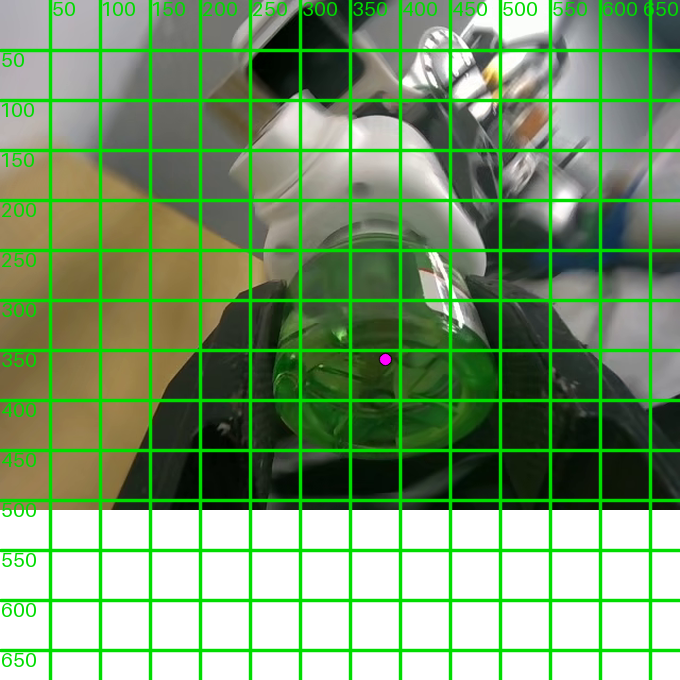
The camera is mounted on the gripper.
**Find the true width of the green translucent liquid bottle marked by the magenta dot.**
~1.5 in.

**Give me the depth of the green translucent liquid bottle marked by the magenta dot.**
~3.0 in.

